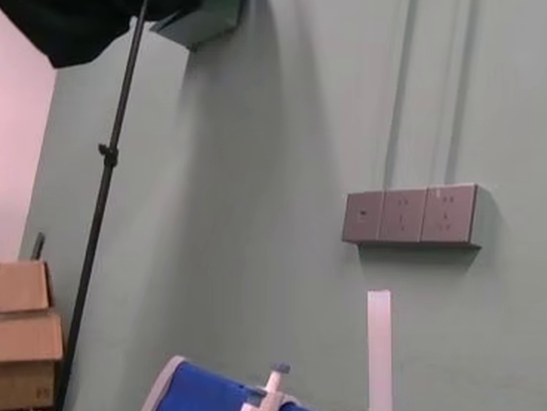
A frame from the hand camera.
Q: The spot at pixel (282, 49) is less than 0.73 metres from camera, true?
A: No
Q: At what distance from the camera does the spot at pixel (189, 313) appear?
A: 1.40 metres
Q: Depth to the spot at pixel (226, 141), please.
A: 1.45 metres
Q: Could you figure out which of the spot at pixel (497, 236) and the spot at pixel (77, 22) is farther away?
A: The spot at pixel (77, 22)
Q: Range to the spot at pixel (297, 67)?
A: 1.29 metres
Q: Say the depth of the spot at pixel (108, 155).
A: 1.24 metres
